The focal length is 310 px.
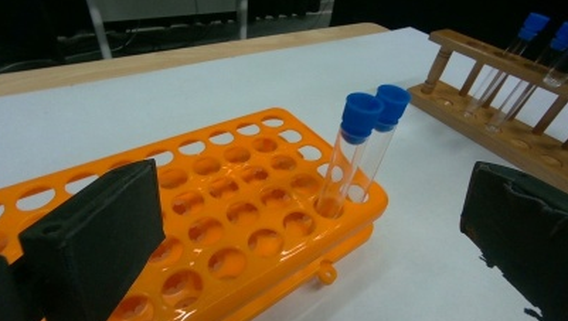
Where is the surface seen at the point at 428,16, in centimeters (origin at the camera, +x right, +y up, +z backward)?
(50.3, 50.3, -106.7)

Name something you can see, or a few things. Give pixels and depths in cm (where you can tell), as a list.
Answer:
- orange rack (216, 202): 17.5 cm
- wooden rack (504, 81)

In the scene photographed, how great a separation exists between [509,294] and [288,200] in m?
0.163

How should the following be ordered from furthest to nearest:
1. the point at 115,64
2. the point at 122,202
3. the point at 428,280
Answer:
the point at 115,64 → the point at 428,280 → the point at 122,202

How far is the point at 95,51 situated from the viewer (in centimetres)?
172.7

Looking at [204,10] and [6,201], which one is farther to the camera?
[204,10]

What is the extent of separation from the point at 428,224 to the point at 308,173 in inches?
4.52

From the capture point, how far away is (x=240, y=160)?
21.4 cm

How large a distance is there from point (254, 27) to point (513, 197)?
2.410m

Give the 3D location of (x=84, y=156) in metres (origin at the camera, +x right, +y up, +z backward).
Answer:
(-0.169, 0.004, -0.257)

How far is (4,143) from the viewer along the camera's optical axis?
0.846ft

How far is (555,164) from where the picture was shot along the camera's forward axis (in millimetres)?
299

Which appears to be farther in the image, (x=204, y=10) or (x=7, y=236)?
(x=204, y=10)

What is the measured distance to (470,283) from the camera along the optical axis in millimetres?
208

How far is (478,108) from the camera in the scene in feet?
1.162

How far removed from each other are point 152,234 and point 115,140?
0.230m

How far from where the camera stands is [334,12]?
146.9 centimetres

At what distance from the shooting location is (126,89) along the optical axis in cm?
34.0
